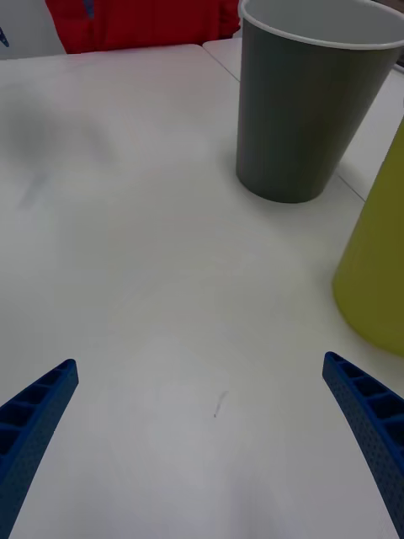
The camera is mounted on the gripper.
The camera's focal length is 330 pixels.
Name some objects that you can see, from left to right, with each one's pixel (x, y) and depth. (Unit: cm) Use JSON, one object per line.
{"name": "red cloth", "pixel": [115, 24], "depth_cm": 80.0}
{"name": "gray cup", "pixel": [312, 71], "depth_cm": 35.7}
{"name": "yellow cup", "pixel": [368, 283], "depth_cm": 33.9}

